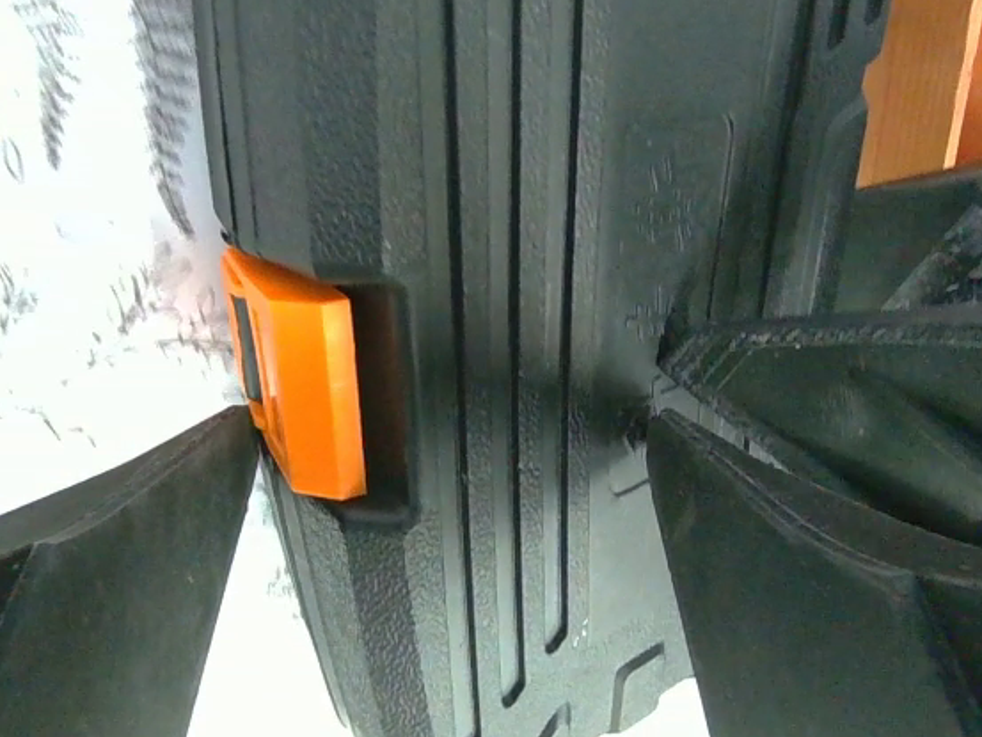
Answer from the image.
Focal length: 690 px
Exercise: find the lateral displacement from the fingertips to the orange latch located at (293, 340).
0.9in left.
